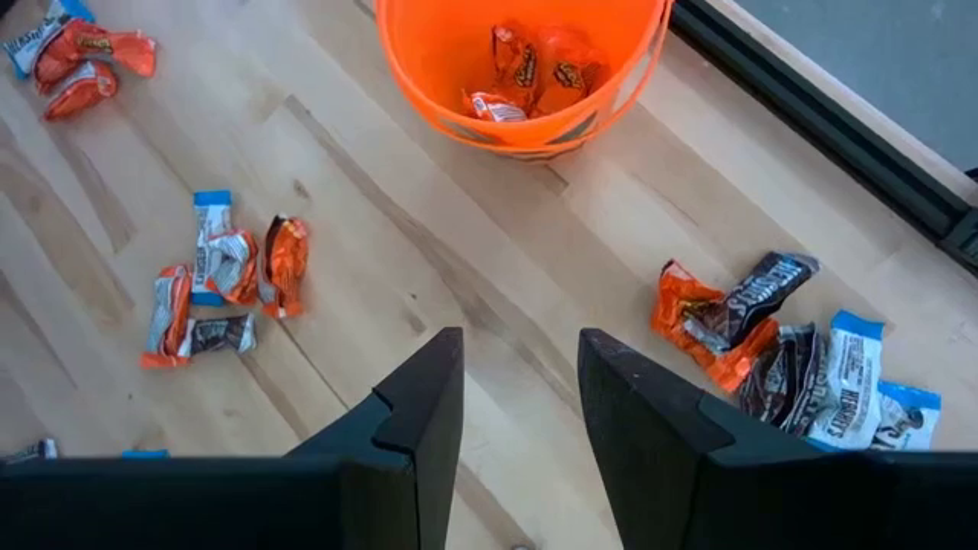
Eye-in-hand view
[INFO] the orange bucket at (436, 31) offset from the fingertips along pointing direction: 9.9 in
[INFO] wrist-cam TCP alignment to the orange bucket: 1.7 in to the left, 3.5 in up
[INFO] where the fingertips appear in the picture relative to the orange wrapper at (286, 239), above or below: below
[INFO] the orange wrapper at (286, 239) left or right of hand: left
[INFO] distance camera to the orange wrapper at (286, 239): 14.8 in
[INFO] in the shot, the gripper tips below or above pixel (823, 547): above
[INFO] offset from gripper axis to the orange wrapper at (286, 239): 6.4 in to the left, 2.1 in down
